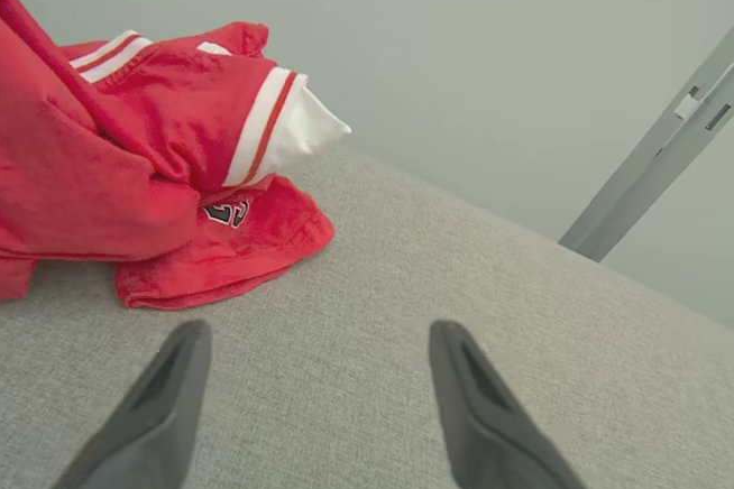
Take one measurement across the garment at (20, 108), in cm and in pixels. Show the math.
Actual span ≈ 11.0 cm
Endpoints: (18, 0), (24, 294)
Span in pixels = √((24 - 18)² + (294 - 0)²) = 294 px
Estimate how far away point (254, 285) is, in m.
0.283
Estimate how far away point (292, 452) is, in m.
0.226
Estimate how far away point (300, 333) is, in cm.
27.2
